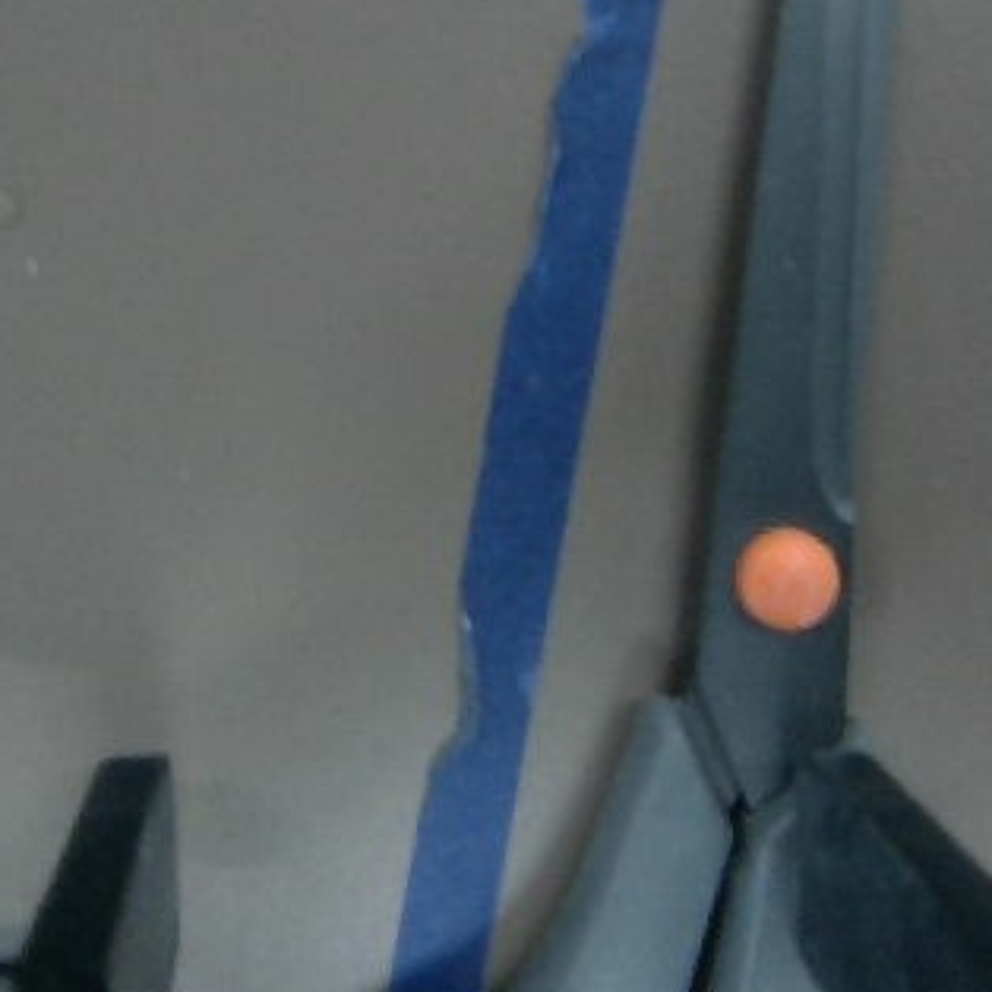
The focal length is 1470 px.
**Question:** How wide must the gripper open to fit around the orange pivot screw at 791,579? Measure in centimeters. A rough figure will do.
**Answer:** 1 centimeter.

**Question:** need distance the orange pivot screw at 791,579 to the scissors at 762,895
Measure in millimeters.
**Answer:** 33 millimeters.

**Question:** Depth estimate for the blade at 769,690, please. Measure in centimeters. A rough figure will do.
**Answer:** 15 centimeters.

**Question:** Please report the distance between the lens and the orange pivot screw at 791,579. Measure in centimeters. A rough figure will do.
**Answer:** 15 centimeters.

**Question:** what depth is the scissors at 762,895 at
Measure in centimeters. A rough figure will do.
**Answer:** 15 centimeters.

